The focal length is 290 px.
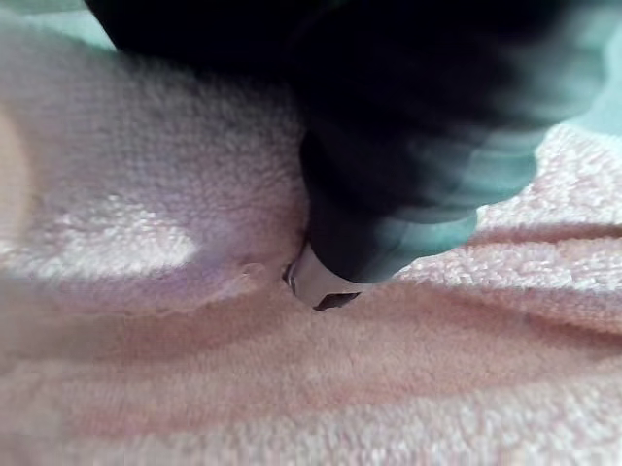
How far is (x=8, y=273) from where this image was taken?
100 millimetres

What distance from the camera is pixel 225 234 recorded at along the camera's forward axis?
101mm

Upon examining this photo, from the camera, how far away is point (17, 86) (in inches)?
3.99

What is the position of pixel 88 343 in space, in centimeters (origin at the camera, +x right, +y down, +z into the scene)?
(-9.4, 4.2, 12.0)

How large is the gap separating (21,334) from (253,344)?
98mm

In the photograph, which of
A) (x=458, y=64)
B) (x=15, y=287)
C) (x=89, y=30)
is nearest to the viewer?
(x=458, y=64)

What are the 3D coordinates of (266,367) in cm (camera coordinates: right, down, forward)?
(-1.9, 4.7, 10.8)

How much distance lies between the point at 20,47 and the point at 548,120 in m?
0.154

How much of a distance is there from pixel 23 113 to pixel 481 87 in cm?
14.6

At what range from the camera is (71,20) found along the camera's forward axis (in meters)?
0.088

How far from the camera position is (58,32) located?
85 mm

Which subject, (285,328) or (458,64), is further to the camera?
(285,328)

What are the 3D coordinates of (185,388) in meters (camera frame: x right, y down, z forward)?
(-0.048, 0.053, 0.105)

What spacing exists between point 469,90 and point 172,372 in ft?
0.402

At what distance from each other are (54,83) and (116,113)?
0.089 ft

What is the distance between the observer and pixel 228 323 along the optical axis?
0.110 metres

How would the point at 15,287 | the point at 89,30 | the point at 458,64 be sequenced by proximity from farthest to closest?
the point at 15,287 → the point at 89,30 → the point at 458,64

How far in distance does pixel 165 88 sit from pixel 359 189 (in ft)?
0.251

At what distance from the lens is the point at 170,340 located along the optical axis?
0.109 metres

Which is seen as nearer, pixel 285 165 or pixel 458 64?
pixel 458 64

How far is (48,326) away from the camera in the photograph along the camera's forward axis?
0.408 feet

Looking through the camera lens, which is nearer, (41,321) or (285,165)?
(285,165)

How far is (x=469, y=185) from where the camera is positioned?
0.218 feet
